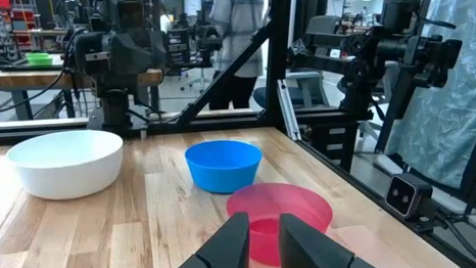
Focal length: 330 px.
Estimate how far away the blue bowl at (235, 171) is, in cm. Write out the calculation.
True size ~ 10.0 cm
Opposite edges: (189, 166), (257, 166)
Apparent size = 257 - 189 = 68 px
Distance = focal length * true size / apparent size = 330 * 10.0 / 68 = 48.5 cm
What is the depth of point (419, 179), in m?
0.418
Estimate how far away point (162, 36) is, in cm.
55.7
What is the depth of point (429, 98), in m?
2.332
